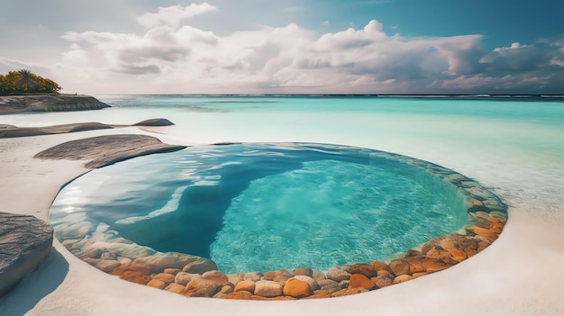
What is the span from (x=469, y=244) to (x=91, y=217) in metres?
6.99

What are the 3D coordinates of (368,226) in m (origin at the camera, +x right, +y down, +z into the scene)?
(1.84, 1.46, 5.57)

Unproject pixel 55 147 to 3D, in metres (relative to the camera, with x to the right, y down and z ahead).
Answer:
(-8.77, -0.42, 10.08)

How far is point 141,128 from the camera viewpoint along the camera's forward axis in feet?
62.8

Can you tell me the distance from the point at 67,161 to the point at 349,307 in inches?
395

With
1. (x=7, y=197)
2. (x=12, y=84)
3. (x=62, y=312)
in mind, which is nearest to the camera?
(x=62, y=312)

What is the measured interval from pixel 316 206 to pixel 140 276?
4.26 m

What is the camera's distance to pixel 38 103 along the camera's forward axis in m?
38.0

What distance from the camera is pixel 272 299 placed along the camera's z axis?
10.2 ft

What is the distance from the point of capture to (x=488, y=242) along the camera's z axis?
13.9 feet

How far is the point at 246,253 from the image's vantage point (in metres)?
4.65

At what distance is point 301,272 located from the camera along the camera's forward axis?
12.4 feet

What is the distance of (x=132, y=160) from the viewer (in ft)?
31.2

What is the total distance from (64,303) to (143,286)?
0.76m

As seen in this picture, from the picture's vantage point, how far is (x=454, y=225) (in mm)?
5352

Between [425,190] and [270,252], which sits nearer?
[270,252]

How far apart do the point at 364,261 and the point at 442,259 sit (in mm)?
1125

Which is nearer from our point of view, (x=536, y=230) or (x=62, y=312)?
(x=62, y=312)

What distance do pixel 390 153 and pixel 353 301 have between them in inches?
392

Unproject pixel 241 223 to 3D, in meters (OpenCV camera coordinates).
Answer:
(-0.92, 1.48, 5.85)

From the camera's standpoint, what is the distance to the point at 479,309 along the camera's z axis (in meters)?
2.79

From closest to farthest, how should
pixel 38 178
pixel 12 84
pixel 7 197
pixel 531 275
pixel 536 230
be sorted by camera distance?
1. pixel 531 275
2. pixel 536 230
3. pixel 7 197
4. pixel 38 178
5. pixel 12 84
